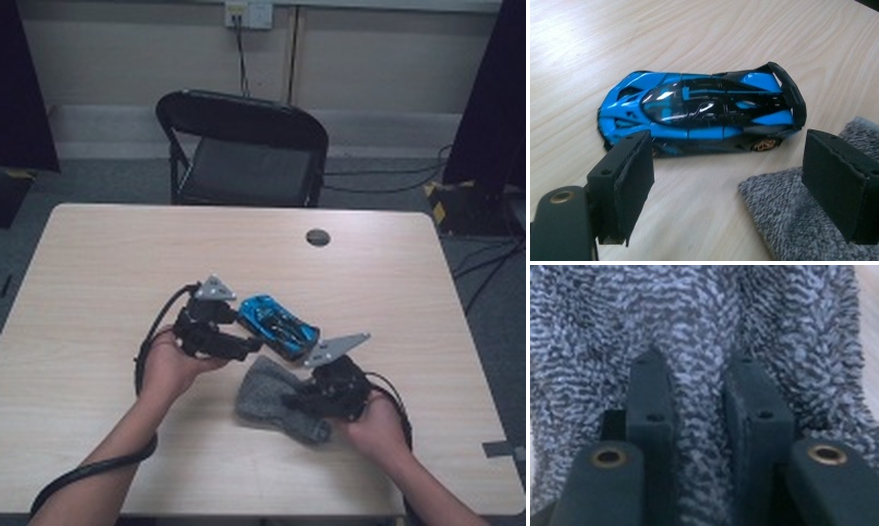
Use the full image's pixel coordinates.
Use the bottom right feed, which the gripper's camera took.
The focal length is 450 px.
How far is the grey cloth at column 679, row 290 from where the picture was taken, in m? Depth: 0.101 m.
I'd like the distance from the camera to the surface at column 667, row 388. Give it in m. The camera is 0.083 m from the surface at column 667, row 388.
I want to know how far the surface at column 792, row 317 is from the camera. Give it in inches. Looks like 3.9 in.
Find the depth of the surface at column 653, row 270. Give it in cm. I'd say 10.6 cm.
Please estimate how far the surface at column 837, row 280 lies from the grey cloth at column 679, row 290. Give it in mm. ~36 mm
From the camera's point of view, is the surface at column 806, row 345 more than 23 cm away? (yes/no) no
